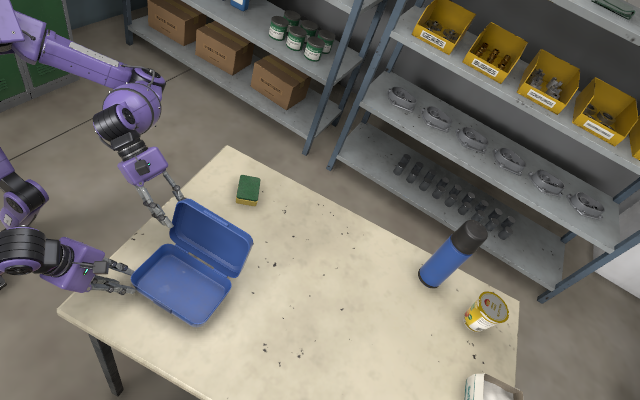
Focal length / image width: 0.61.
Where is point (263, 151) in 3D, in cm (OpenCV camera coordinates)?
(-34.9, -29.9, 244.3)

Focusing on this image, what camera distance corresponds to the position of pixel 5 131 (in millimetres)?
2010

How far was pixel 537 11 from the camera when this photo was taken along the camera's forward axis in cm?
226.2

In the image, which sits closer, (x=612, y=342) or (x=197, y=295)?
(x=197, y=295)

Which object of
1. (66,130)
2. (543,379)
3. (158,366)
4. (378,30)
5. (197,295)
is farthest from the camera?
(378,30)

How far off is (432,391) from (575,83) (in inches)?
59.31

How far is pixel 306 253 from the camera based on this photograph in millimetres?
1159

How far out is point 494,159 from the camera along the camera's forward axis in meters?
2.10

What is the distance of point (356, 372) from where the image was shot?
978 millimetres

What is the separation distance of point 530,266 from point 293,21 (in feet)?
6.38

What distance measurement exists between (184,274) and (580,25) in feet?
8.04

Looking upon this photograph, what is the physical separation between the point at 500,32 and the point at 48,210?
7.454ft

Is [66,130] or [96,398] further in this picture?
[66,130]

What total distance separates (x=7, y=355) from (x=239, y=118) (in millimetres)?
1694

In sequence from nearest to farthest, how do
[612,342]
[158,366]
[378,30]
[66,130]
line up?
[158,366] → [66,130] → [612,342] → [378,30]

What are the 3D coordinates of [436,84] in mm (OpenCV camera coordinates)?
(821, -814, 2788)

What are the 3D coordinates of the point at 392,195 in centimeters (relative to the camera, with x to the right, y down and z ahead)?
(46.1, -2.9, 252.0)

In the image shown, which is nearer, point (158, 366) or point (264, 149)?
point (158, 366)

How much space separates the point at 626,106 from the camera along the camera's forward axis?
1.82 metres

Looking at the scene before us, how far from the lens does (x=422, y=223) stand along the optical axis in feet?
7.99

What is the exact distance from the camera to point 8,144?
196.7 centimetres

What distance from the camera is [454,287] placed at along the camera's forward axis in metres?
1.23

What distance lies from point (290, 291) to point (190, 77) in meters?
2.11
